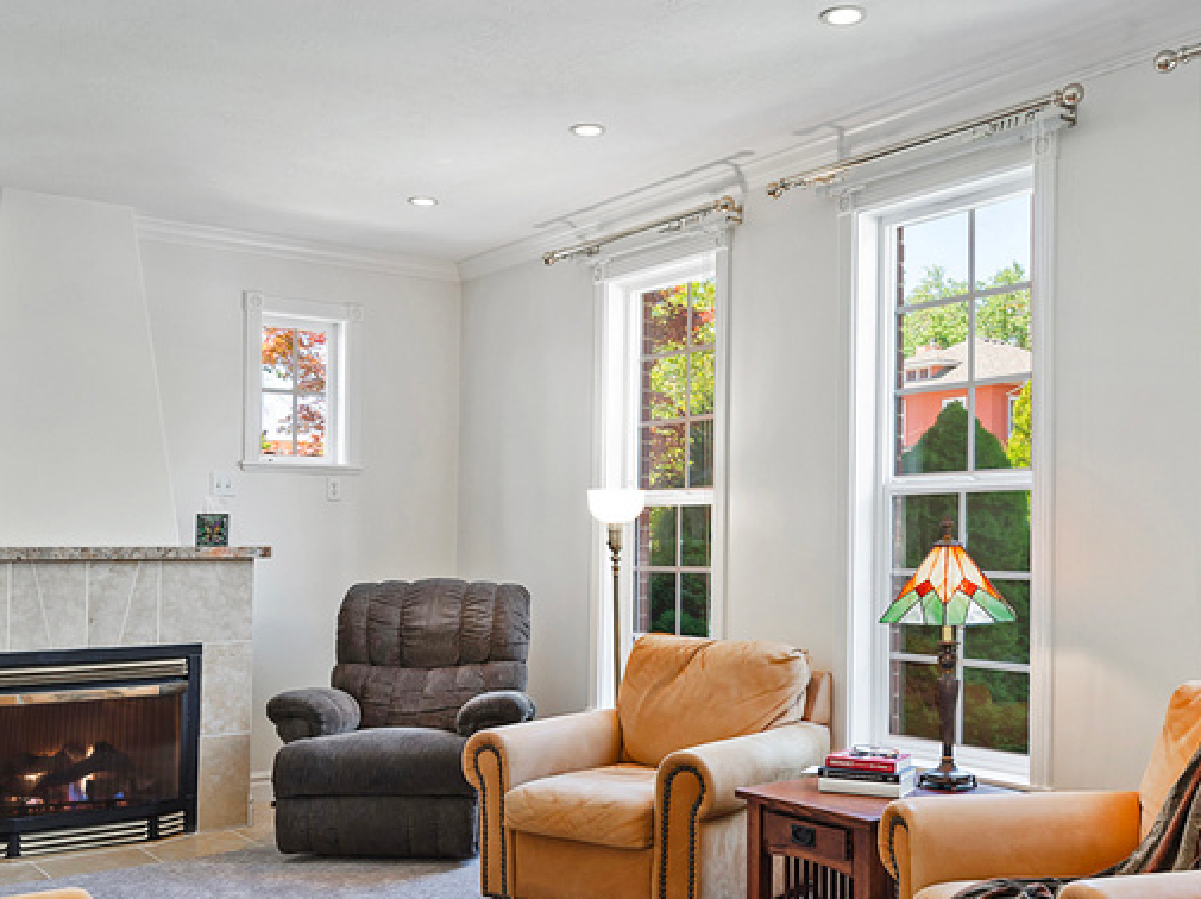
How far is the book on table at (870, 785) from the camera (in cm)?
355.1
